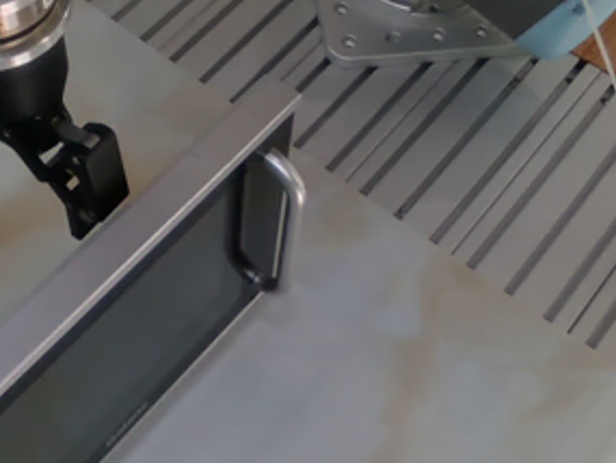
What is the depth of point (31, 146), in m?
0.57
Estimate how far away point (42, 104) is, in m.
0.54
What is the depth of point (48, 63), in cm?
52.2
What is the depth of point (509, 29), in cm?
91.0
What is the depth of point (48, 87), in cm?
53.3
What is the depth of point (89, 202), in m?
0.57
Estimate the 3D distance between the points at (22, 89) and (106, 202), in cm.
9.1
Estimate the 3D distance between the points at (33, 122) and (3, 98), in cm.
3.1
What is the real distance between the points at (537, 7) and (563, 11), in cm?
2.4
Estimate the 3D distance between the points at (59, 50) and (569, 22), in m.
0.52
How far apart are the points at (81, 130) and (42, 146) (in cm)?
2.9
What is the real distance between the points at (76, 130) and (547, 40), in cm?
50.9
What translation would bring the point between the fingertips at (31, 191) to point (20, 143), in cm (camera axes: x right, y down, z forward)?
1.0, -1.9, -8.6
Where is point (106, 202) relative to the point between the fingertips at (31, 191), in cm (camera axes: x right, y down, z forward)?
5.7, 1.3, -6.8
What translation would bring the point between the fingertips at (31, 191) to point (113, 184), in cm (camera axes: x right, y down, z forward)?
6.1, 0.2, -6.6
